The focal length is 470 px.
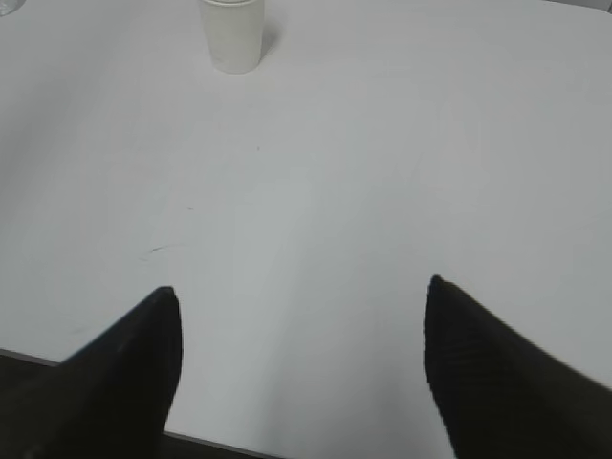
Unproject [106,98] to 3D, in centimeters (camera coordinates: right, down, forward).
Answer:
(-19.6, -11.1, 46.1)

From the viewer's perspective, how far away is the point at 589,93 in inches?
19.95

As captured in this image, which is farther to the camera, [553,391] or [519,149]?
[519,149]

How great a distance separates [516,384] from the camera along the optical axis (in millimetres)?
79

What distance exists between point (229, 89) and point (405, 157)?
0.192m

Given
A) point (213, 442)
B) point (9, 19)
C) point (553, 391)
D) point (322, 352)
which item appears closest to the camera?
point (553, 391)

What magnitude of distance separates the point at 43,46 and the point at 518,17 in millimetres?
554

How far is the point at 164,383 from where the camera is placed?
10.4 centimetres

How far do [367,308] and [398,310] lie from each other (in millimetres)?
23

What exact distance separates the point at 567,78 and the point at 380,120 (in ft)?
0.745

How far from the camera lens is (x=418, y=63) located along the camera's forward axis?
1.710 ft

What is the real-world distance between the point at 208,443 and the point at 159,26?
0.443m

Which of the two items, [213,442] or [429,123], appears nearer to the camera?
[213,442]

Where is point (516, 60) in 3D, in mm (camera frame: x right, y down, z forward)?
(236, -171, 535)

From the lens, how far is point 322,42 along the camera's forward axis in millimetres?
536

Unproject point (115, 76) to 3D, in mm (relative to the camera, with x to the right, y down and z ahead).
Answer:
(-196, -138, 480)

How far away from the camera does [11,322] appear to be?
12.80 inches

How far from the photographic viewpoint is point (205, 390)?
30.6cm

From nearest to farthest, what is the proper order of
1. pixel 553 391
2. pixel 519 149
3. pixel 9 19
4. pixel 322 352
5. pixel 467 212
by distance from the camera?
pixel 553 391
pixel 322 352
pixel 467 212
pixel 519 149
pixel 9 19

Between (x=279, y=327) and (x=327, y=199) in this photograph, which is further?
(x=327, y=199)

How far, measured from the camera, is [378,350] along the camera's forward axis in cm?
32.7

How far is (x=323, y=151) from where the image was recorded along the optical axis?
0.435 metres
